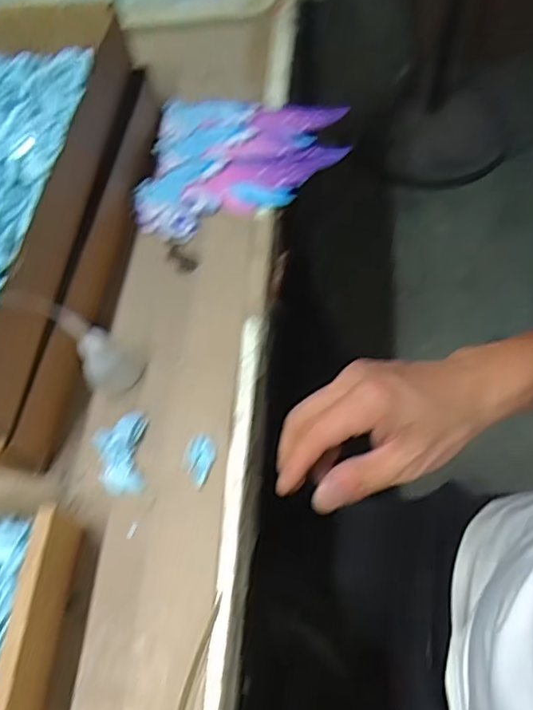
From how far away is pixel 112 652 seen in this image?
32.8 centimetres

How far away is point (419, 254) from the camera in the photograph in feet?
4.20

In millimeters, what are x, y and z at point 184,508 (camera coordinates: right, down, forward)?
(-55, 103, 366)

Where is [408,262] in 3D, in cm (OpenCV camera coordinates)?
(33.2, -21.5, 129.8)

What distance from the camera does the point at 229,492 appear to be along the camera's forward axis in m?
0.37

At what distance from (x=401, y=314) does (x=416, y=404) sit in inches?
45.64

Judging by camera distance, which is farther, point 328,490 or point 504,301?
point 504,301

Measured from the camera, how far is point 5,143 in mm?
430

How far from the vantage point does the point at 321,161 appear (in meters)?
0.51

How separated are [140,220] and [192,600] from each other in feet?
1.03

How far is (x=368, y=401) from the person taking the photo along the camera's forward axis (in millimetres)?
299

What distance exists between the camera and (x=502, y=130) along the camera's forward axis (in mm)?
1419

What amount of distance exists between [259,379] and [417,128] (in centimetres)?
111.4

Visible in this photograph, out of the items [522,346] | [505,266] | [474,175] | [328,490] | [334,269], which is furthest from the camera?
[334,269]

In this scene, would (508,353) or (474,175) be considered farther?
(474,175)

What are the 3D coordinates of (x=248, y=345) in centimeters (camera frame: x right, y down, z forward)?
(-1.4, -0.8, 42.5)

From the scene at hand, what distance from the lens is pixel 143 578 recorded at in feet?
1.14

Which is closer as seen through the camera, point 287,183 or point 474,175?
point 287,183

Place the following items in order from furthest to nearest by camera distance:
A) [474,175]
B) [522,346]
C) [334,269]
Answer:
[334,269] → [474,175] → [522,346]

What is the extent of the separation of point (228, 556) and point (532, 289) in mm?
1239

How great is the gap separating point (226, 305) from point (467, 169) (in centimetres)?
122.3

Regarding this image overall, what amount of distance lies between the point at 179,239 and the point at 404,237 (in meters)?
0.93

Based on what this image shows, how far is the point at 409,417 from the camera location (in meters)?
0.30
